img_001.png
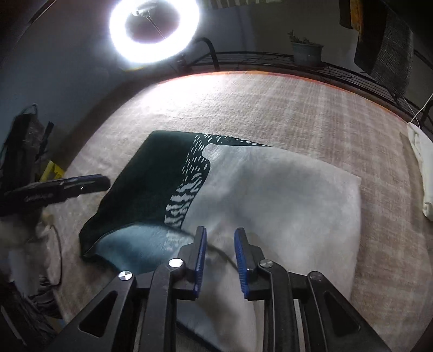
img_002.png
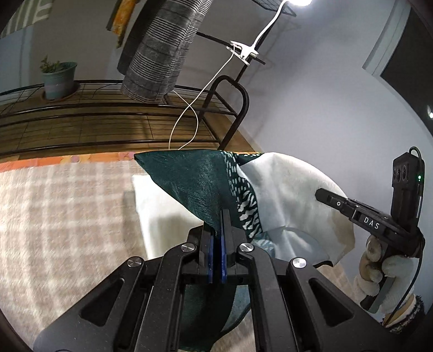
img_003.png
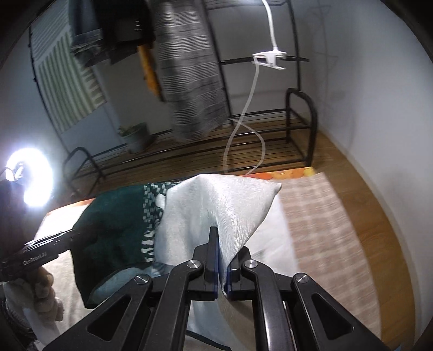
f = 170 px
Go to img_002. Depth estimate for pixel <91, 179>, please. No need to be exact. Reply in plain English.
The depth is 216 mm.
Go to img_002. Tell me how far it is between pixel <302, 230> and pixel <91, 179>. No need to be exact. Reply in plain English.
My estimate is 310 mm.
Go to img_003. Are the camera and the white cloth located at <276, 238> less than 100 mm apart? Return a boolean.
False
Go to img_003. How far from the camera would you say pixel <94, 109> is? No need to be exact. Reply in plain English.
Its depth is about 627 mm.
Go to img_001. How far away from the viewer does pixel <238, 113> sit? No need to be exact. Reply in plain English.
Somewhere near 241 mm.
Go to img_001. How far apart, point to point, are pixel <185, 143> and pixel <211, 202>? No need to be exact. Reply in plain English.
Estimated: 93 mm.
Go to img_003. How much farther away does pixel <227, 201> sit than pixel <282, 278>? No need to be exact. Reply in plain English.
About 45 mm further away.
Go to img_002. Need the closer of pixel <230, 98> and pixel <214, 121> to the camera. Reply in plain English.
Going with pixel <214, 121>.
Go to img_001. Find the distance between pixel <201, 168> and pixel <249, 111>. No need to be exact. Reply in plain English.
Around 131 mm, point to point.
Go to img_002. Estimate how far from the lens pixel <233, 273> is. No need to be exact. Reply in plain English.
That's 71 mm.
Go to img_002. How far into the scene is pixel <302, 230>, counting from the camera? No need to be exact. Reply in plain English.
It's 183 mm away.
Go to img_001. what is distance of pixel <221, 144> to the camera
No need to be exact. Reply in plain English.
It's 188 mm away.
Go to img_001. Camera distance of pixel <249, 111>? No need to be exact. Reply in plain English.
Roughly 240 mm.
